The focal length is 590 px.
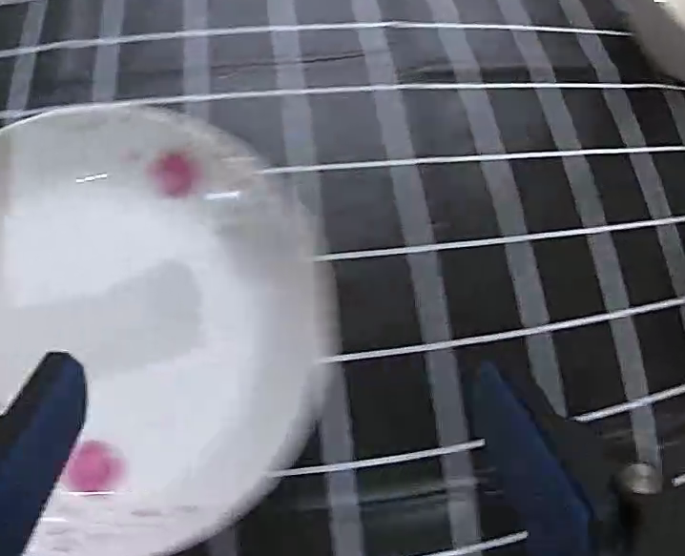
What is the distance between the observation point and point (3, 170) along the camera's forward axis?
0.724 feet

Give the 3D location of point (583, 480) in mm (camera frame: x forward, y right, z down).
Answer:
(79, 36, 31)

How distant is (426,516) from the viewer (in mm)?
238

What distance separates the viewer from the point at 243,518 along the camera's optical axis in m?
0.23

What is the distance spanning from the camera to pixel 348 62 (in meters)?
0.31

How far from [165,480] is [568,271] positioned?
0.21 metres

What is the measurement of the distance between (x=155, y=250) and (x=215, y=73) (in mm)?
116

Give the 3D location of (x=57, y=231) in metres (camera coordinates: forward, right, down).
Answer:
(0.233, -0.124, -0.018)

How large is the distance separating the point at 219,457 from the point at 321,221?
4.72 inches

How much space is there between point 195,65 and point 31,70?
9.8 cm

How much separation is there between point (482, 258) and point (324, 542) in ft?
0.50

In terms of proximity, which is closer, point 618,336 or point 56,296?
point 56,296

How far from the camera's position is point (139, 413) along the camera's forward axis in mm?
228

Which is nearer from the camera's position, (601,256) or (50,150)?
(50,150)

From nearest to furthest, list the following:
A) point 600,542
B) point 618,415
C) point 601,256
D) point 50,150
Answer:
point 600,542, point 50,150, point 618,415, point 601,256

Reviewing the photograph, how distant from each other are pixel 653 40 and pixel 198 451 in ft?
1.16

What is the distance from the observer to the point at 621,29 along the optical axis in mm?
358

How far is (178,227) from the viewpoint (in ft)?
0.79

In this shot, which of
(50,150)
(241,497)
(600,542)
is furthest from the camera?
(50,150)

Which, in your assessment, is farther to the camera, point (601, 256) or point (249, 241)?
point (601, 256)

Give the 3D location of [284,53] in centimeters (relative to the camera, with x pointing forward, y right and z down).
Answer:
(30.9, -3.1, -12.5)

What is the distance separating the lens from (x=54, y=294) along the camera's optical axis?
0.750ft

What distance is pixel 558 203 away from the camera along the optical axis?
11.81 inches
